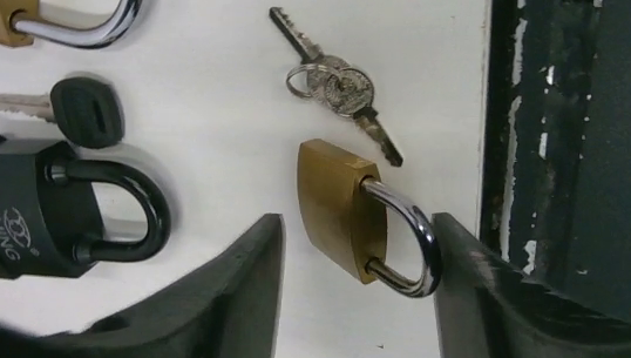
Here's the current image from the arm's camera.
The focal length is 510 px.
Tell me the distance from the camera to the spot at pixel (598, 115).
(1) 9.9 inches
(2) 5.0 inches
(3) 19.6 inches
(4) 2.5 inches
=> (2) 5.0 inches
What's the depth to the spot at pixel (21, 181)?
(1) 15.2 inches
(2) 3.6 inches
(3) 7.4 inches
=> (3) 7.4 inches
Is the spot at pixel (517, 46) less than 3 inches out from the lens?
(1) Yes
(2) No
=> (2) No
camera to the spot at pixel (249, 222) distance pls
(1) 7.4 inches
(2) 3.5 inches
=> (1) 7.4 inches
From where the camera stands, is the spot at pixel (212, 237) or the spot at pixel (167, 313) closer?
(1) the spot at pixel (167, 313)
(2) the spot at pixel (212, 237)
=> (1) the spot at pixel (167, 313)
